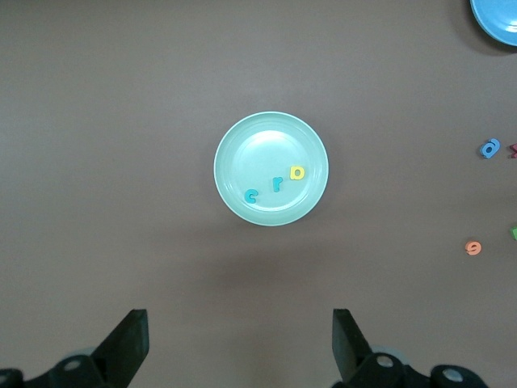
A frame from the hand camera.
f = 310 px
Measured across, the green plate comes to 7.7in.
